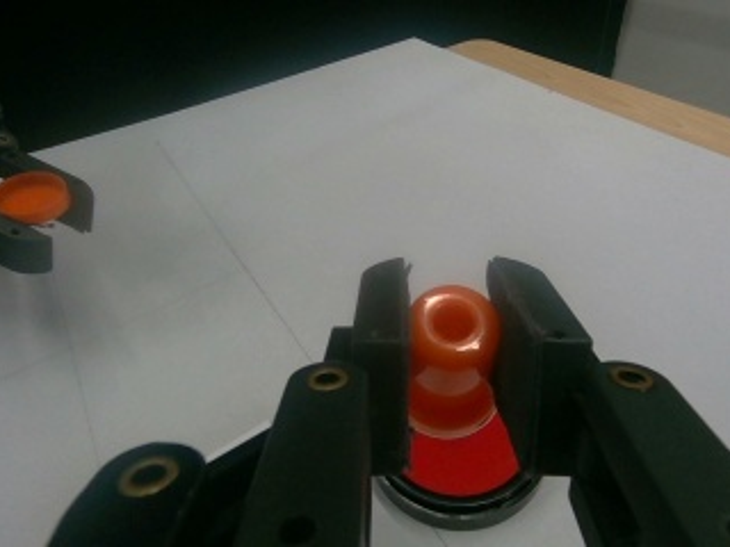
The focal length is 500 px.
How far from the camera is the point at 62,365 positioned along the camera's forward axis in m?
0.246

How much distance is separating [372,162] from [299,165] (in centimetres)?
5.3

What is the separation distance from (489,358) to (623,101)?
1.392ft

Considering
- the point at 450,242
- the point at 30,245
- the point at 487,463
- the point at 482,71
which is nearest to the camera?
the point at 487,463

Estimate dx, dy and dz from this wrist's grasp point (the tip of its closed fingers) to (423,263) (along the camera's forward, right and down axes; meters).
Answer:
(0.157, 0.014, -0.012)

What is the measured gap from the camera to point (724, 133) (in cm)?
36.8

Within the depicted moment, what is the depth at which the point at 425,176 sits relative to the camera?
1.089 feet

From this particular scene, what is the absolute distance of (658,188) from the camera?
294mm

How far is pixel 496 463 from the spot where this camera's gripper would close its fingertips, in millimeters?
87

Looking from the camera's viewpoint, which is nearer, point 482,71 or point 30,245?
point 30,245

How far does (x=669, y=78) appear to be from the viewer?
4.650 ft

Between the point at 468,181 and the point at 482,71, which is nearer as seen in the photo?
the point at 468,181

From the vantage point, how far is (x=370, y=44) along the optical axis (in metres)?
0.614

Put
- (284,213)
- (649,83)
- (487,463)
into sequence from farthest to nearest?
(649,83), (284,213), (487,463)

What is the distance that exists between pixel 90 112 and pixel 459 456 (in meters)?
0.452

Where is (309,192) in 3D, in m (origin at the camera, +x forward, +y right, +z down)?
(0.334, -0.036, -0.054)

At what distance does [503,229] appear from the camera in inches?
11.11

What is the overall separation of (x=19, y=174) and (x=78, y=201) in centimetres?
2.9

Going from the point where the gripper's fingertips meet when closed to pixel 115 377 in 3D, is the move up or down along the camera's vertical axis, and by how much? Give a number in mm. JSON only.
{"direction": "down", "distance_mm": 41}

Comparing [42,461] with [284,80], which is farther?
[284,80]

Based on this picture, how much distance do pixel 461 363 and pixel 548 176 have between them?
0.261 metres

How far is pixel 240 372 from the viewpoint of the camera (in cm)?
22.9

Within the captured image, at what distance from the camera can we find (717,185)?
28.9 cm

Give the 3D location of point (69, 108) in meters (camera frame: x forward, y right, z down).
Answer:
(0.452, -0.256, -0.144)

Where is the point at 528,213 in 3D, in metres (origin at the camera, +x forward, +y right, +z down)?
(0.290, 0.098, -0.036)

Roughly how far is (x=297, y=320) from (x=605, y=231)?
176 mm

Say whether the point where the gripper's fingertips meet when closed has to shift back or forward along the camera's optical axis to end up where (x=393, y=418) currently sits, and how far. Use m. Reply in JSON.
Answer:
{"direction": "back", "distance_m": 0.036}
